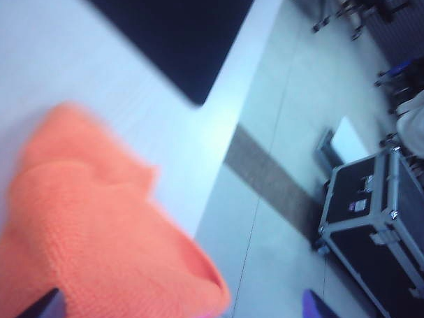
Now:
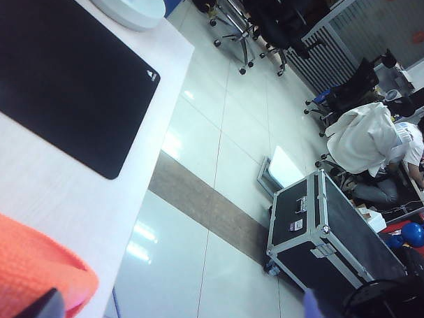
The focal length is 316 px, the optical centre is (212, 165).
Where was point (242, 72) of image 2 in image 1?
[315, 29]
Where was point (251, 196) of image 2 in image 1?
[307, 168]
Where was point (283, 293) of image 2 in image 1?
[328, 273]
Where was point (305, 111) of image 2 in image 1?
[376, 83]
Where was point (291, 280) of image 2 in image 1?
[338, 262]
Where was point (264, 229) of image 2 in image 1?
[316, 205]
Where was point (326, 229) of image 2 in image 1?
[394, 215]
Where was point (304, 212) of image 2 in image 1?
[369, 193]
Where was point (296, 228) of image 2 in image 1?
[357, 208]
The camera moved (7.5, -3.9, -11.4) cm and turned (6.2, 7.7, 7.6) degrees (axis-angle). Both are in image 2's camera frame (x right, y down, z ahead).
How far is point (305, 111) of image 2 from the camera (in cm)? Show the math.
Match in image 1: (376, 83)
Lens distortion: small
With the camera's turn undone = (376, 83) rotated by (-6.2, -7.7, -7.6) degrees = (313, 106)
Shift in x = 313 − 305 = 8 px, too small to triangulate
Depth by eye ≈ 425.8 cm
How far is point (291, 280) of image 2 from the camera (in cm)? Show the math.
Match in image 1: (338, 262)
Lens distortion: small
With the camera's turn undone = (338, 262) rotated by (-6.2, -7.7, -7.6) degrees = (308, 280)
Shift in x = 308 − 291 = 17 px
Pixels from centre = 308 − 212 = 96 px
Depth = (focal length × move right − pixels from centre × move ahead) ÷ shift = (316 × 7.5 − 96 × (-11.4)) ÷ 17 = (2370 − (-1094.4)) ÷ 17 = 3464.4 ÷ 17 = 203.8 cm
